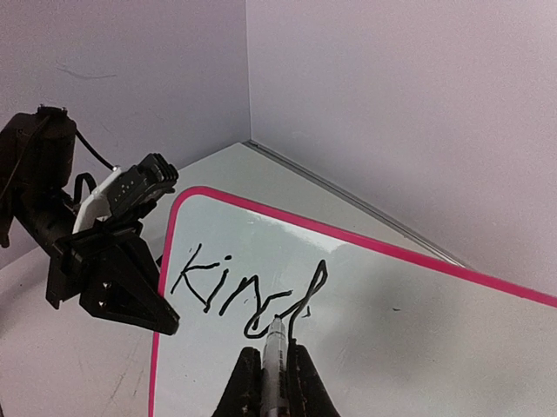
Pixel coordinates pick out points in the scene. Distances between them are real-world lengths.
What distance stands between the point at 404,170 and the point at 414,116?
10.4cm

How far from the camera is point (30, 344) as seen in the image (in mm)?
326

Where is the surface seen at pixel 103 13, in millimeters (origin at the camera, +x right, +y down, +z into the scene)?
(-301, -348, 395)

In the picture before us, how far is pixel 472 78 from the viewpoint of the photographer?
0.333 meters

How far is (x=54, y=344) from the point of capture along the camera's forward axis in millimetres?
334

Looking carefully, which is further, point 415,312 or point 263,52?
point 263,52

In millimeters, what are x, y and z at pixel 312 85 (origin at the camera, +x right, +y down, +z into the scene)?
(81, -249, 567)

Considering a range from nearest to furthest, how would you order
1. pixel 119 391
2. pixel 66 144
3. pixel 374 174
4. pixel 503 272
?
pixel 66 144 < pixel 119 391 < pixel 503 272 < pixel 374 174

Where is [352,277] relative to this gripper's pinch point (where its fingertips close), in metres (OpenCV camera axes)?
(0.044, -0.011, 0.073)

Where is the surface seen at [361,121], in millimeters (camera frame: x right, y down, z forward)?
(164, -163, 523)

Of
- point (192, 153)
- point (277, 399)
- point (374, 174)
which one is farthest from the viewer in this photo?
point (192, 153)

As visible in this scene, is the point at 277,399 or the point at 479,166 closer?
the point at 277,399

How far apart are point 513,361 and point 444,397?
0.164 feet

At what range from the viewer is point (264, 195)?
0.596 m

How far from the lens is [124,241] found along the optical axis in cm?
22.7

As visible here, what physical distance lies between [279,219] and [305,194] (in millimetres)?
421

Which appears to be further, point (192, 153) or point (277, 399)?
point (192, 153)

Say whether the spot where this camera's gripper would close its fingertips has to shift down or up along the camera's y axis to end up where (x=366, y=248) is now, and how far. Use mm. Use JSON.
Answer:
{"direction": "up", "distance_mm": 28}

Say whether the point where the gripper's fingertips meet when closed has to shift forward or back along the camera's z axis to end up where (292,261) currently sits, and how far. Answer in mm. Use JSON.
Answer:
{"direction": "forward", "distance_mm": 87}

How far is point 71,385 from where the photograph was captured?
293 millimetres

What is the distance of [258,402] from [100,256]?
0.186 meters

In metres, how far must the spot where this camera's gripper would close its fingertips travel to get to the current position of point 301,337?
0.091

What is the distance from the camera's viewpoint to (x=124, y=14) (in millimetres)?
424

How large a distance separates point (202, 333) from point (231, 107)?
615 mm

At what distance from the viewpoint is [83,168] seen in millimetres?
520

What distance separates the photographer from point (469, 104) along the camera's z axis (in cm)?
35.5

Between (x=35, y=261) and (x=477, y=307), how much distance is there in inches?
26.01
